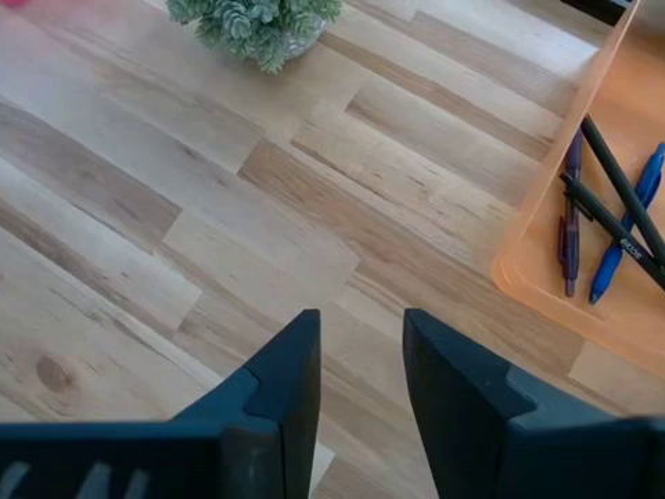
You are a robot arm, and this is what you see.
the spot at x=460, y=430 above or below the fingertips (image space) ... below
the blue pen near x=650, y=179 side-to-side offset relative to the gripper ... right: 9.2 inches
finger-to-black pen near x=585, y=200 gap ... 10.9 inches
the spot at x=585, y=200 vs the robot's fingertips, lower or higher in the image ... higher
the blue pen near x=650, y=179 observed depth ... 13.3 inches
